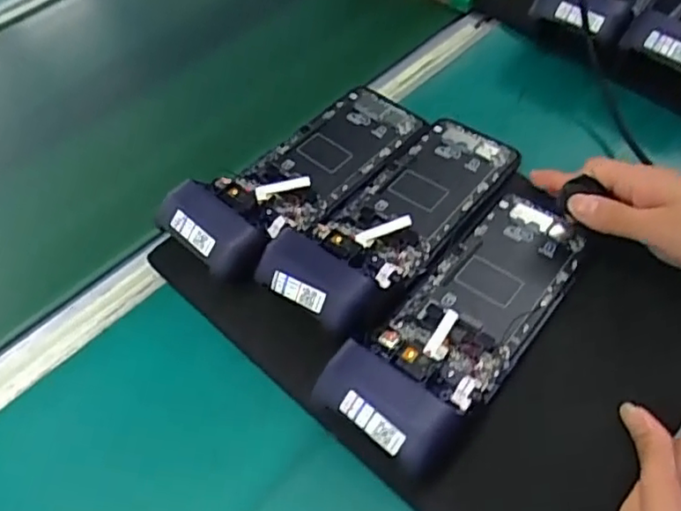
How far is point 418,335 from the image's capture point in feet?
1.313

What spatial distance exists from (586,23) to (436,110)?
14.0 centimetres

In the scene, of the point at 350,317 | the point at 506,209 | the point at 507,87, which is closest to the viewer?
the point at 350,317

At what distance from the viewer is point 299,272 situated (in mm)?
392

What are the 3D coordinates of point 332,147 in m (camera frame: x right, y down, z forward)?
(-0.006, -0.087, 0.505)

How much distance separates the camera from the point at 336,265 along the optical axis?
394 millimetres

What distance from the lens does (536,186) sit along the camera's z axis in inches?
18.15

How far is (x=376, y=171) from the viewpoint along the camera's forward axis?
0.487 meters

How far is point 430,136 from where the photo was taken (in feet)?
1.646

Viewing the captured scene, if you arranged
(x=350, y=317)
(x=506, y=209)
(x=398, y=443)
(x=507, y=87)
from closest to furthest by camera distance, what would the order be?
(x=398, y=443)
(x=350, y=317)
(x=506, y=209)
(x=507, y=87)

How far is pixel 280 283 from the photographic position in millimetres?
397

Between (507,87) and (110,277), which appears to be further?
(507,87)

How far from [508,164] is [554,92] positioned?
107mm

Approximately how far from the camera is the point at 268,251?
0.408 metres

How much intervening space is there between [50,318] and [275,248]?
0.188 m

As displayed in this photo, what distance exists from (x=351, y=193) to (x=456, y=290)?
0.376 feet

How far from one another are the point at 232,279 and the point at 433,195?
0.162 m

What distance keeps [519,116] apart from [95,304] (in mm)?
369

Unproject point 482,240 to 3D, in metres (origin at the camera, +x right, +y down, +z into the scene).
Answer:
(0.100, -0.011, 0.442)

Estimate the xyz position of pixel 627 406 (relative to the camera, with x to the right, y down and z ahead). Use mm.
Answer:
(165, 87, 361)

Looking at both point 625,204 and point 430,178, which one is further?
point 430,178

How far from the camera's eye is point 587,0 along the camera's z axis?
1.678ft

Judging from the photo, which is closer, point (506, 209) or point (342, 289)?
point (342, 289)
